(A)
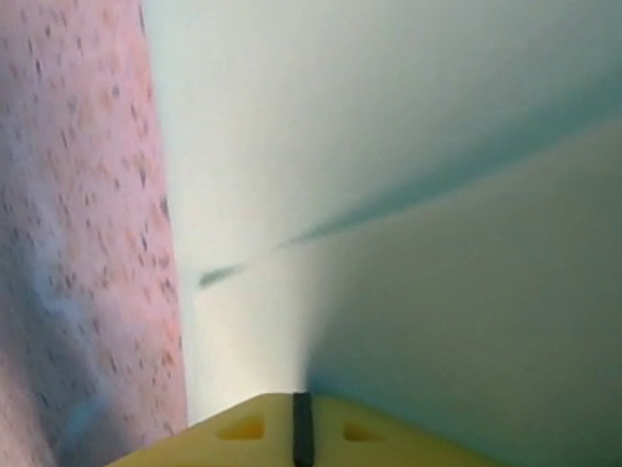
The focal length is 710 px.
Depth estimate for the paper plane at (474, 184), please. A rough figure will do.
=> roughly 65 mm
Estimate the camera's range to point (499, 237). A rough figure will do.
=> roughly 65 mm
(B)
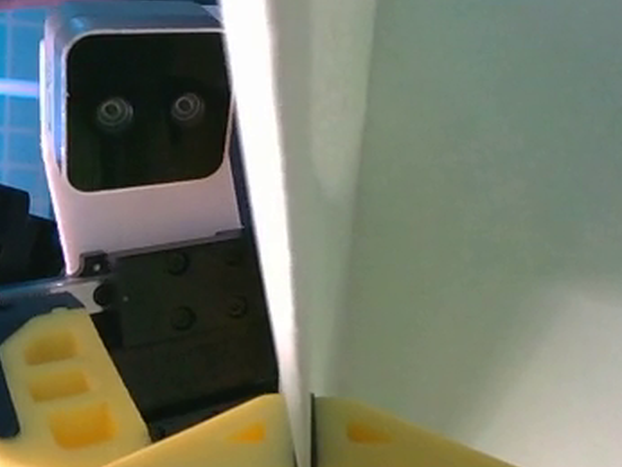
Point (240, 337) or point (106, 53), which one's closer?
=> point (106, 53)
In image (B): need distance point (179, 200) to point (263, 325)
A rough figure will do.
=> roughly 42 mm
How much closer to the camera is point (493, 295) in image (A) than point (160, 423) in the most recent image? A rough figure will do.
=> 116 mm
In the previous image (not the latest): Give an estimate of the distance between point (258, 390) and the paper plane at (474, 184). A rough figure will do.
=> roughly 54 mm
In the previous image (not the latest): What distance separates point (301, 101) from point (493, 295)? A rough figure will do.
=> roughly 29 mm
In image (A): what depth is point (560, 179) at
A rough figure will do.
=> roughly 58 mm
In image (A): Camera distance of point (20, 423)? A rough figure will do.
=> roughly 243 mm
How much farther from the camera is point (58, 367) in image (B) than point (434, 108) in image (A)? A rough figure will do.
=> 75 mm
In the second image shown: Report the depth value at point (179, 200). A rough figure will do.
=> roughly 189 mm
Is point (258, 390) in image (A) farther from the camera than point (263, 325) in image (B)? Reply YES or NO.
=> NO
